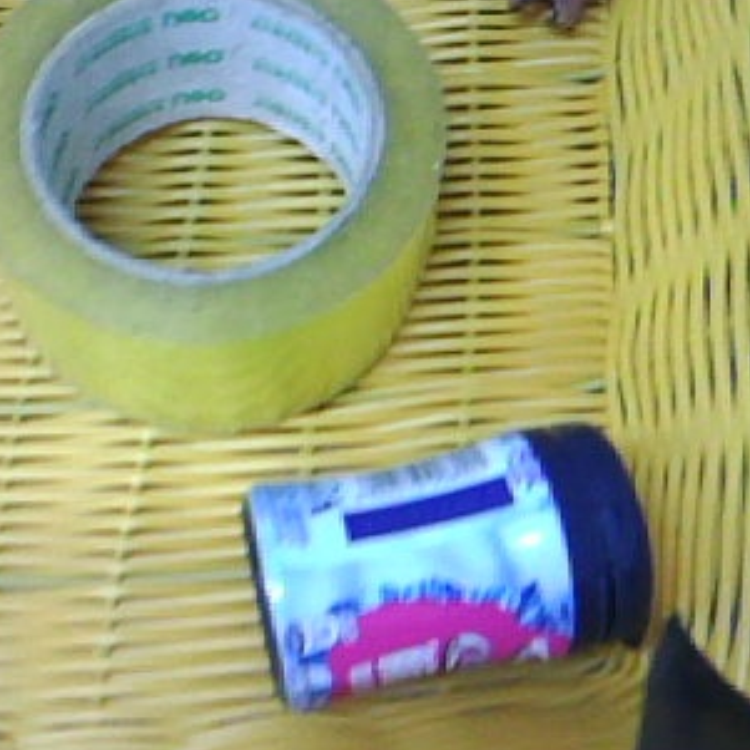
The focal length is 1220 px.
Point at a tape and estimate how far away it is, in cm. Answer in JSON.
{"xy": [168, 33], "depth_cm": 30.7}
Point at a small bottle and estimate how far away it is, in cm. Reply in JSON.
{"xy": [499, 551], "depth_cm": 24.2}
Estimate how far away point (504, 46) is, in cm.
34.8
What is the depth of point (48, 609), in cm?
28.9
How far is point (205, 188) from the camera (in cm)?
33.5
